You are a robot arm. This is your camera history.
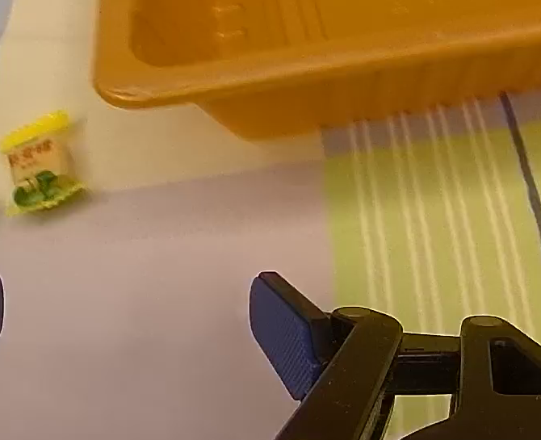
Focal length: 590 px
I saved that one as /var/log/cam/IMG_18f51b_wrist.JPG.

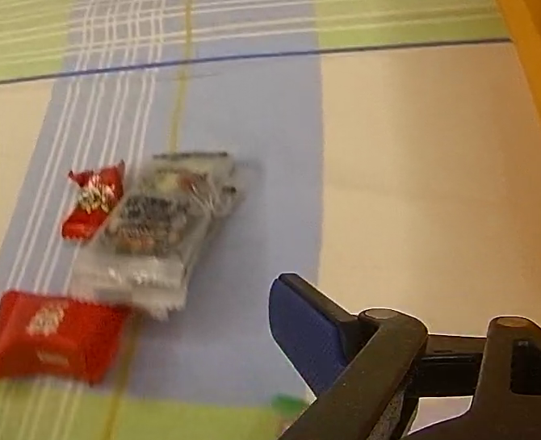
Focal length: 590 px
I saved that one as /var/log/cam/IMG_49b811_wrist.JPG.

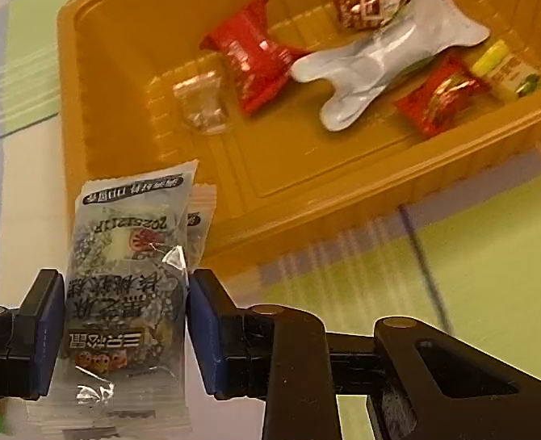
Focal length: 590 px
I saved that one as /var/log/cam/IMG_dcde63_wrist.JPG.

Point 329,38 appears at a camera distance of 36 cm.
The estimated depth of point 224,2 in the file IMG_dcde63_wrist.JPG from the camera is 36 cm.
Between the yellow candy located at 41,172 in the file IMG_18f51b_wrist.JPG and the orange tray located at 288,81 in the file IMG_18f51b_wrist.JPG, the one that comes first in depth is the orange tray.
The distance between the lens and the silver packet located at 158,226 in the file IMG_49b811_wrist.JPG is 22 cm.
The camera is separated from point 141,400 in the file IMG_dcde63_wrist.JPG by 13 cm.
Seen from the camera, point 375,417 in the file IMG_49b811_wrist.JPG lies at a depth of 7 cm.
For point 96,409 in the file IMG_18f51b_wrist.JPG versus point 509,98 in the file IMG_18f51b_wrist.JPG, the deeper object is point 509,98 in the file IMG_18f51b_wrist.JPG.
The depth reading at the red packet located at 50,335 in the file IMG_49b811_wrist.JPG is 21 cm.
